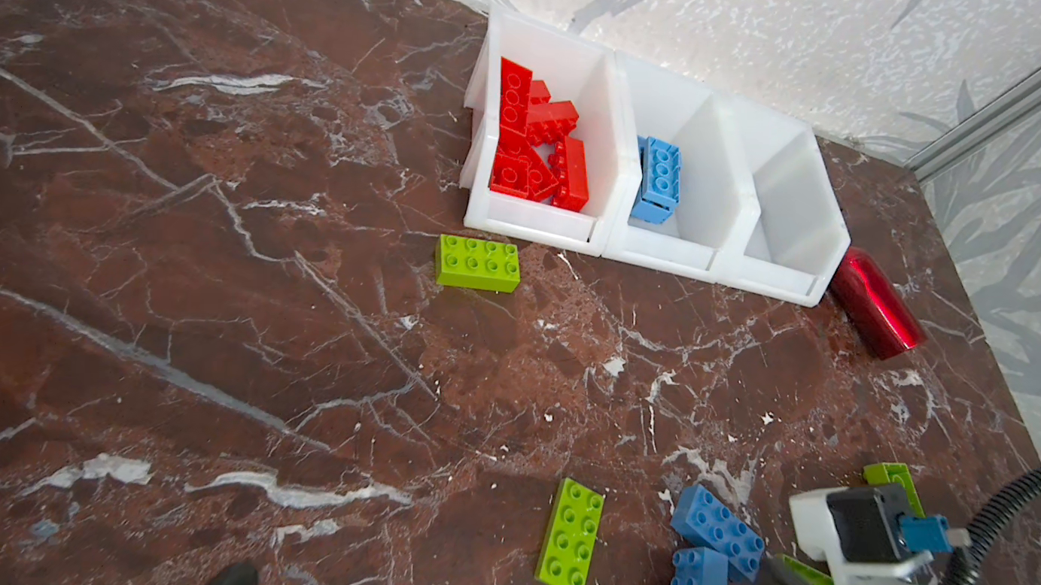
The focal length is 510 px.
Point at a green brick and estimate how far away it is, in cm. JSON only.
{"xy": [473, 264], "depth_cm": 38.6}
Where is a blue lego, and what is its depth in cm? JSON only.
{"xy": [704, 521], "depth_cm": 36.5}
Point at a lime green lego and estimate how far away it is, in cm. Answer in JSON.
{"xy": [563, 565], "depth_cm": 32.8}
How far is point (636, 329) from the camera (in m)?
0.444
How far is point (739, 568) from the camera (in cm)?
36.2
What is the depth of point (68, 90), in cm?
35.2
